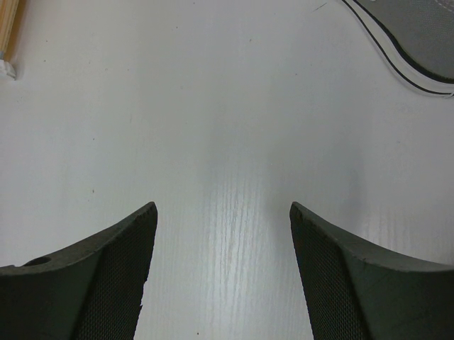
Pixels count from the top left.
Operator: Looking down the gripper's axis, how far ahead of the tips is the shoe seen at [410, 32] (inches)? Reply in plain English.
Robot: In the gripper's forward direction, the gap from the tips to the shoe seen at [410, 32] measures 4.5 inches.
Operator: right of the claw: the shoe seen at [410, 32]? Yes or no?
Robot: yes
